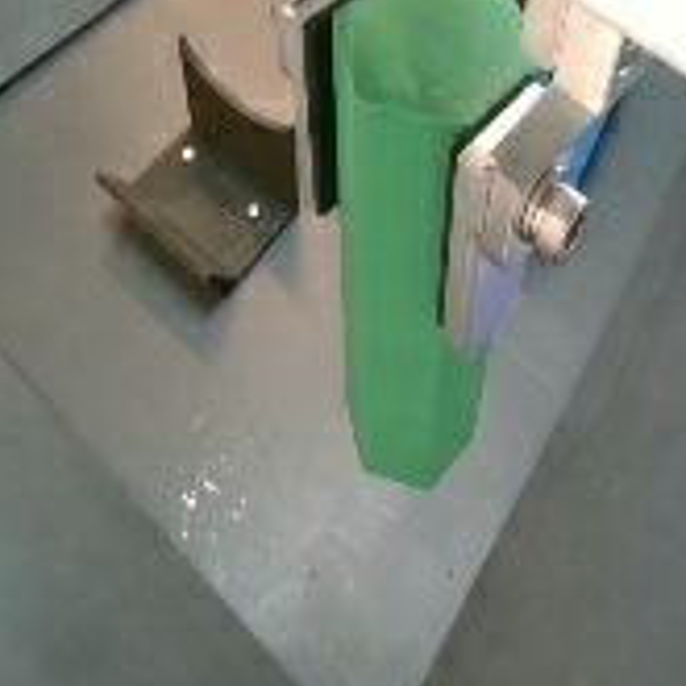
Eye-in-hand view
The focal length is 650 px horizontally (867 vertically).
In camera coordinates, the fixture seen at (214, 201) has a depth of 21.5 in.
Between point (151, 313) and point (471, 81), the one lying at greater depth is point (151, 313).
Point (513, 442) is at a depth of 18.5 in.
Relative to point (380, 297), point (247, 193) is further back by 16.1 in.
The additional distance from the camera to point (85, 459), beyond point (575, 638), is 3.9 in.
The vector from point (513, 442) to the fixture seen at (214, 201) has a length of 11.1 in.
